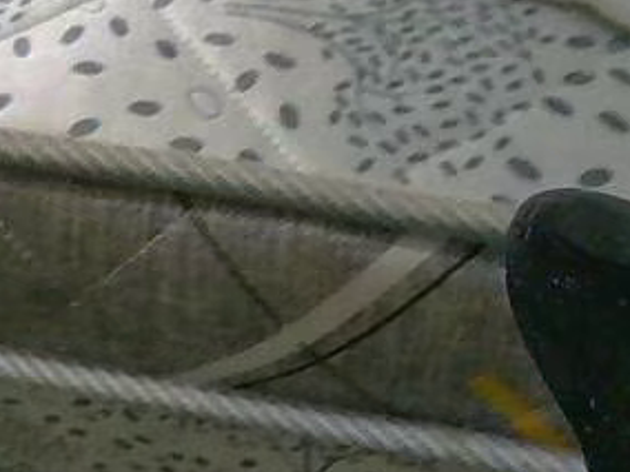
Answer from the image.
Query: In this picture, how far from the camera is pixel column 58, row 333?
Result: The camera is 261 mm from pixel column 58, row 333.
Query: Which of pixel column 324, row 65 or pixel column 564, row 344 is the shorter distance from the camera?
Result: Looks like pixel column 564, row 344.
Query: Could you figure out which of pixel column 98, row 213 and pixel column 515, row 14 is farther away?
Result: The farther one is pixel column 515, row 14.
Query: Quick one: depth of pixel column 3, row 331?
Result: Looks like 264 mm.
Query: Measure the straight-line distance from pixel column 3, row 331 to pixel column 515, row 14.
Result: Just about 181 mm.
